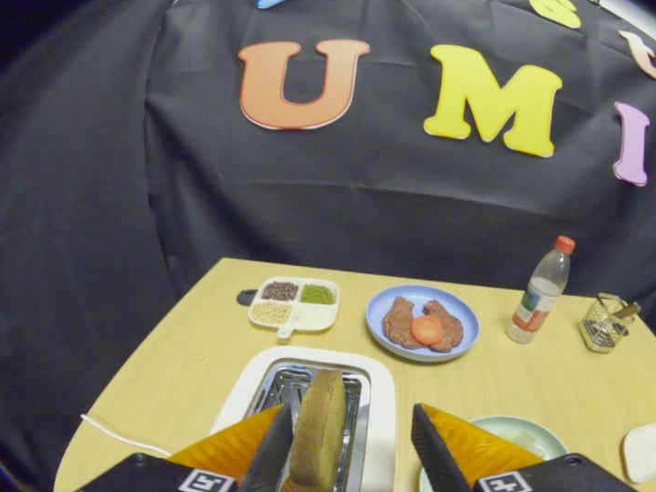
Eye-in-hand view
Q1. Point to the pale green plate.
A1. (530, 436)

